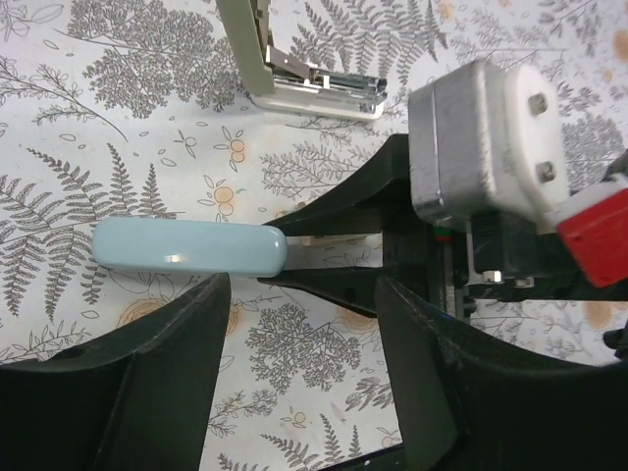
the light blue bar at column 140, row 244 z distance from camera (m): 0.204
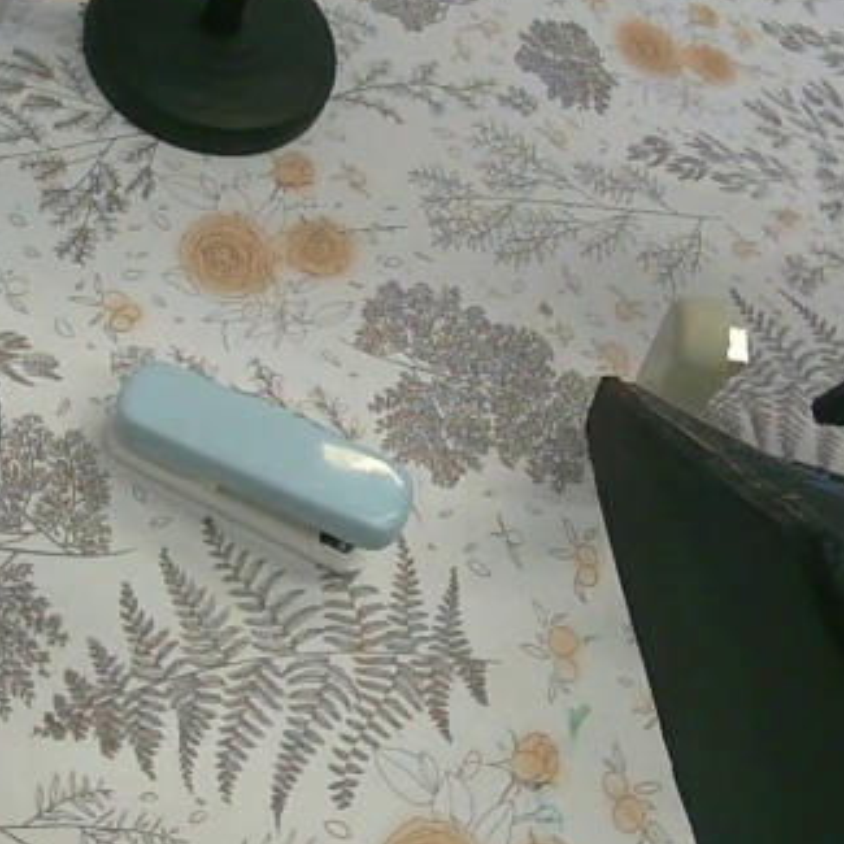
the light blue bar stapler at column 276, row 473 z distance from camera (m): 0.332
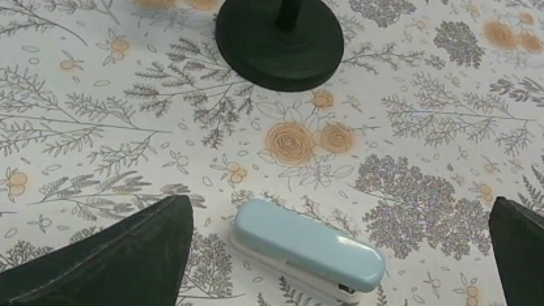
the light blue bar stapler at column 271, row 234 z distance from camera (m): 0.332
